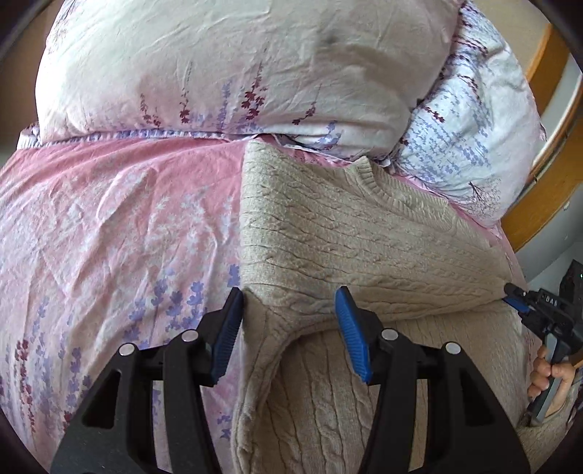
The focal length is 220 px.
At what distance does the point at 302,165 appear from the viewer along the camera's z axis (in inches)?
7.48

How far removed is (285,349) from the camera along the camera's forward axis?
0.370 ft

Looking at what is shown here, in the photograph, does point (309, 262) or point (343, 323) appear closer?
point (343, 323)

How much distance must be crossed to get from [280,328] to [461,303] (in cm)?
20.4

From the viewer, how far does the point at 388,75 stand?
0.177m

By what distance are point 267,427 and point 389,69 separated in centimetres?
31.2

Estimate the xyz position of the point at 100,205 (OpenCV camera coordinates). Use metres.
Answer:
(-0.155, -0.026, 0.132)

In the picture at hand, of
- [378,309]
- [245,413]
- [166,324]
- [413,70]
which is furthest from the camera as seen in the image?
[413,70]

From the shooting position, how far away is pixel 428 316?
16.7cm

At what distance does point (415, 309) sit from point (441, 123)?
9.93 inches

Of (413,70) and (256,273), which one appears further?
(413,70)

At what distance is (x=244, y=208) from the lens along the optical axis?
0.150m

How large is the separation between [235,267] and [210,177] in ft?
0.303

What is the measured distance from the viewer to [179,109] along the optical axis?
0.536ft

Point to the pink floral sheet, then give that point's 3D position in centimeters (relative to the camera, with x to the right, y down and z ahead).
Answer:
[109,226], at (-13.4, -0.9, 12.7)

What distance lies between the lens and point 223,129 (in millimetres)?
207

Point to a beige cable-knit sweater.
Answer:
(346, 237)

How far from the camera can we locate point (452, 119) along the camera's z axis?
21.7 cm

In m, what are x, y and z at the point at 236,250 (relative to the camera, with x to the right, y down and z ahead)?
(-0.038, 0.009, 0.156)
